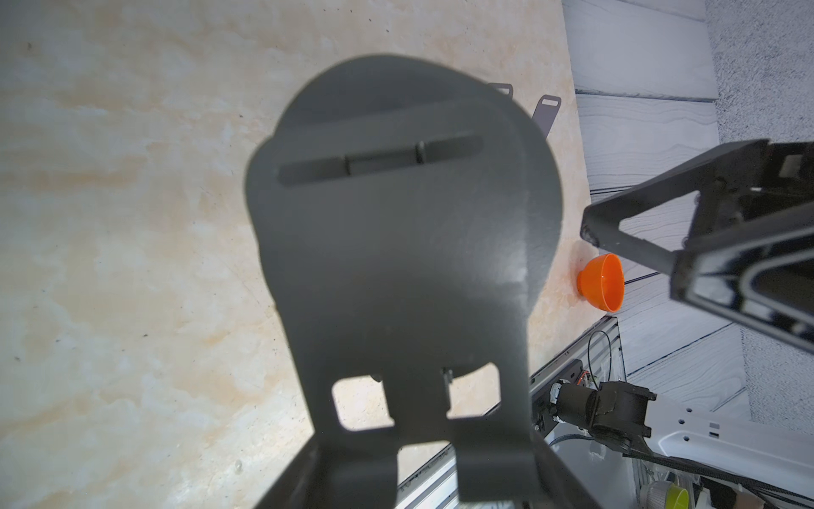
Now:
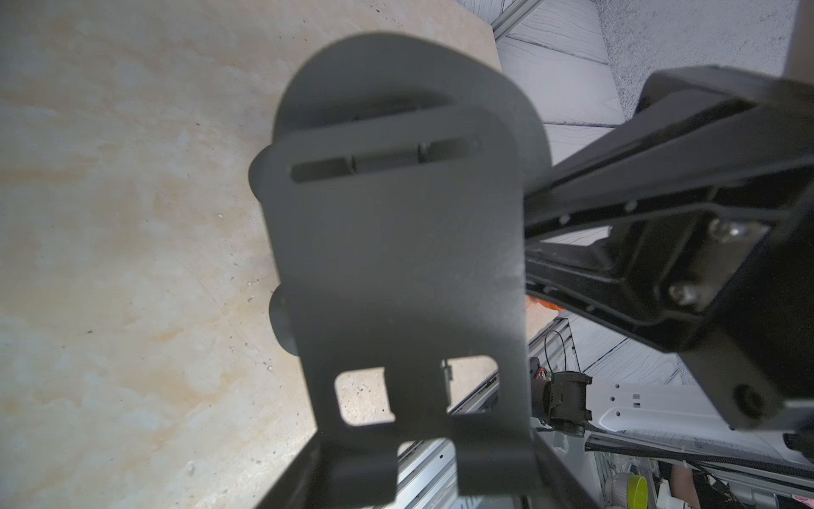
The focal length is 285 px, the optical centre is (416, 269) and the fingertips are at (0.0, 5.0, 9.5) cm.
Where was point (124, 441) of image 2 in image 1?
[179, 439]
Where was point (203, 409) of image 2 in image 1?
[249, 410]
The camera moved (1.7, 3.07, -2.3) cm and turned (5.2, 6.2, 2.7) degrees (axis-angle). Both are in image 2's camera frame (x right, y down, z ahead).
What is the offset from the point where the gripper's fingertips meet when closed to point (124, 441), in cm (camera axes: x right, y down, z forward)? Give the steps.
In image 1: (179, 439)
Lens distortion: small
Without the rotation = (179, 439) rotated by (-5.2, -6.2, -2.7) degrees = (113, 512)
Disparity in y = 512 - 441 = 71 px
Pixels from centre = 512 - 269 = 243 px
Depth = (focal length * move down - pixels from centre * move ahead) / disparity = (285 * 3.07 - 243 * (-2.3)) / 71 = (874.95 - (-558.9)) / 71 = 1433.85 / 71 = 20.2 cm
Right of the camera ~ -20.9 cm
Down from the camera ~ 11.4 cm
From the fingertips = (right, down, depth) - fingertips = (-20.9, 11.4, 20.2) - (0.0, 5.0, 9.5) = (-20.9, 6.4, 10.7) cm
Would closing now pinch that exact spot? no
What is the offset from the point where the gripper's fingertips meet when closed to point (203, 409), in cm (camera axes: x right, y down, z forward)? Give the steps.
In image 1: (249, 410)
Lens distortion: small
Without the rotation = (249, 410) rotated by (-5.2, -6.2, -2.7) degrees = (202, 466)
Disparity in y = 466 - 409 = 57 px
Pixels from centre = 466 - 269 = 197 px
Depth = (focal length * move down - pixels from centre * move ahead) / disparity = (285 * 3.07 - 197 * (-2.3)) / 57 = (874.95 - (-453.1)) / 57 = 1328.05 / 57 = 23.3 cm
Right of the camera ~ -17.5 cm
Down from the camera ~ 10.7 cm
From the fingertips = (right, down, depth) - fingertips = (-17.5, 10.7, 23.3) - (0.0, 5.0, 9.5) = (-17.5, 5.7, 13.8) cm
Would closing now pinch that exact spot? no
